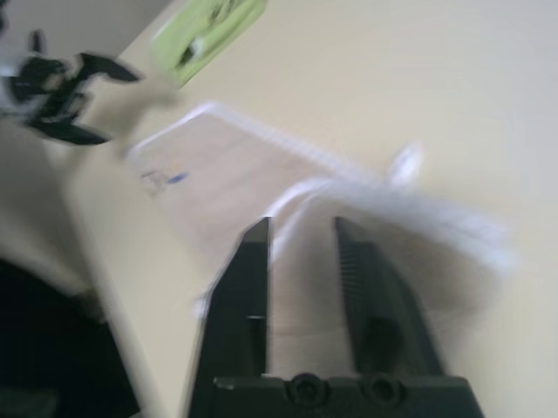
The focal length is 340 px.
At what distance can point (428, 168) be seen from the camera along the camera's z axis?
206 millimetres

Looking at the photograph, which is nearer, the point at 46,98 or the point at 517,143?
the point at 517,143

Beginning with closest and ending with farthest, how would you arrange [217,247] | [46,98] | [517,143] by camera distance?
[517,143]
[217,247]
[46,98]

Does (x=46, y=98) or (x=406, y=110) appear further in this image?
(x=46, y=98)

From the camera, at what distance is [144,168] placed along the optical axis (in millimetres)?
390

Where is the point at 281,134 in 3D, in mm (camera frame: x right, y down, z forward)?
(6, -60, 277)

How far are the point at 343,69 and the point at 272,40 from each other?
0.383ft

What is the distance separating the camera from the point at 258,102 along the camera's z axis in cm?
32.0

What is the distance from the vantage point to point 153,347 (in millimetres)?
261

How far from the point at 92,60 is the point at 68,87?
0.134ft

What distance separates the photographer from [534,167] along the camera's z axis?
17.7cm

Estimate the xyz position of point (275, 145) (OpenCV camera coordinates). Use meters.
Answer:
(0.001, -0.050, 0.273)

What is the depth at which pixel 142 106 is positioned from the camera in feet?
1.52

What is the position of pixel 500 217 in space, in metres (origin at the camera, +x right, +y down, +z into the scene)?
(0.116, 0.004, 0.174)

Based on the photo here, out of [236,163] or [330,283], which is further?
[236,163]

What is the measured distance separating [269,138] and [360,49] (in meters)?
0.11

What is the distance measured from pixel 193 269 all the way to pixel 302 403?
22.3cm

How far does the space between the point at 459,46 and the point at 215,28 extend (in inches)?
11.17

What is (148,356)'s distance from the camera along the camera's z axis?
26.1 centimetres

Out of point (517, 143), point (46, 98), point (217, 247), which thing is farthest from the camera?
point (46, 98)

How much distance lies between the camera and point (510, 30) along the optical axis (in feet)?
0.73

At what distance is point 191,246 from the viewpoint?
0.942 ft

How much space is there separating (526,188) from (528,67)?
8.3cm
